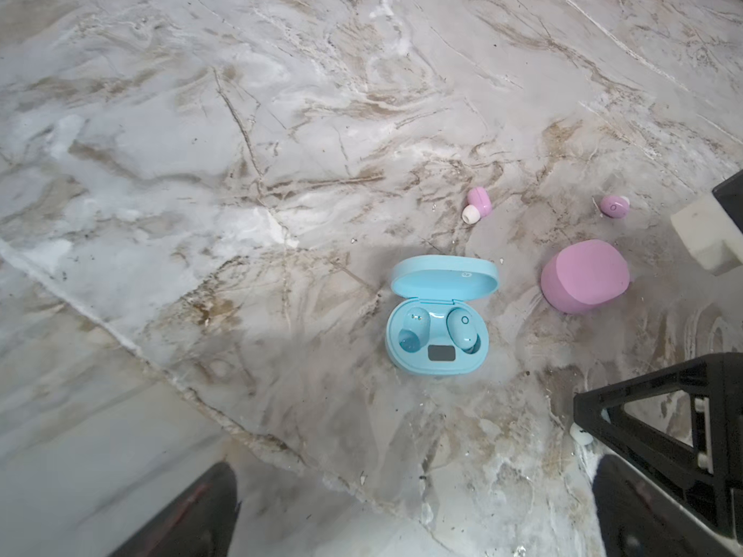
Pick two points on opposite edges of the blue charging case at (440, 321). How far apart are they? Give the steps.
Real span: about 6.0 cm
Edge pixels: (435, 375), (447, 256)
Span in the image = sqrt((447 - 435)^2 + (375 - 256)^2) = 120 px
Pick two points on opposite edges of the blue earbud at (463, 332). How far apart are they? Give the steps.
Real span: about 2.3 cm
Edge pixels: (450, 312), (474, 348)
Span in the image = sqrt((474 - 450)^2 + (348 - 312)^2) = 43 px
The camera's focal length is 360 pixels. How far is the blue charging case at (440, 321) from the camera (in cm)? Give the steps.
Distance from the camera = focal length * real span / span in the image = 360 * 6.0 / 120 = 18.0 cm
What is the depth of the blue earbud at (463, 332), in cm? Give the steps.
Distance from the camera = focal length * real span / span in the image = 360 * 2.3 / 43 = 19.3 cm
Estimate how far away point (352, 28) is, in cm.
31.0
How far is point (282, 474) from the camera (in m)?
0.172
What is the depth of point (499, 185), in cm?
28.2
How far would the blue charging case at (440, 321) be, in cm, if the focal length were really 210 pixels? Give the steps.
Distance from the camera = focal length * real span / span in the image = 210 * 6.0 / 120 = 10.5 cm
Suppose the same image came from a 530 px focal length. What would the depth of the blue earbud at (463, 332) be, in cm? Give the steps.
Distance from the camera = focal length * real span / span in the image = 530 * 2.3 / 43 = 28.3 cm
